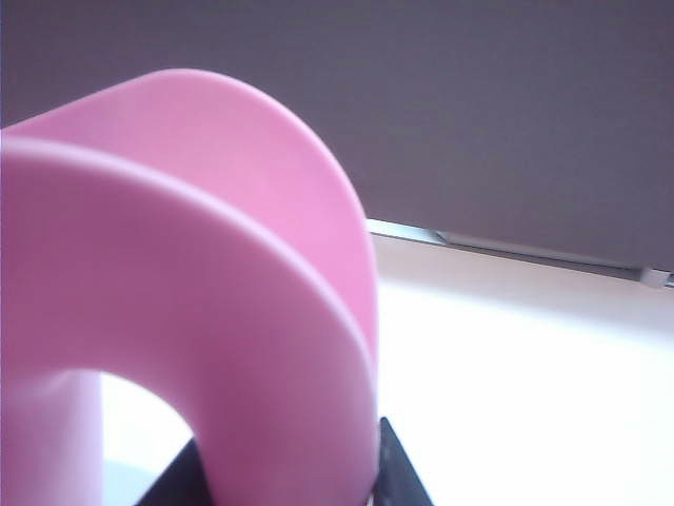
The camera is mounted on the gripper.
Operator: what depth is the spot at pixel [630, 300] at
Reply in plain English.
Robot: The spot at pixel [630, 300] has a depth from the camera of 47.4 cm.
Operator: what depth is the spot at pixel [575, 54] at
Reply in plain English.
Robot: The spot at pixel [575, 54] has a depth from the camera of 41.1 cm.
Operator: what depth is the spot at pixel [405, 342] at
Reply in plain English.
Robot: The spot at pixel [405, 342] has a depth from the camera of 37.7 cm.
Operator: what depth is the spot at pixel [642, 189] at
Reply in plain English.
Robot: The spot at pixel [642, 189] has a depth from the camera of 45.5 cm.
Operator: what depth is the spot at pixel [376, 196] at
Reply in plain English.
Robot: The spot at pixel [376, 196] has a depth from the camera of 51.8 cm.
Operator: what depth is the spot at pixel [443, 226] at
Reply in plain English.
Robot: The spot at pixel [443, 226] has a depth from the camera of 52.1 cm.
